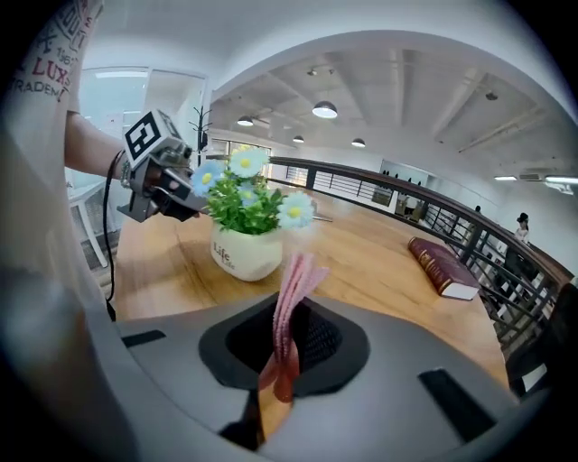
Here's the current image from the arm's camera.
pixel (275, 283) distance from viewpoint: 20 cm
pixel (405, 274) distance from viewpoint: 25 cm
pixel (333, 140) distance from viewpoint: 499 cm
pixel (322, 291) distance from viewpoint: 20 cm
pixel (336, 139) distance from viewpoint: 490 cm
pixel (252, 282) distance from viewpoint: 20 cm
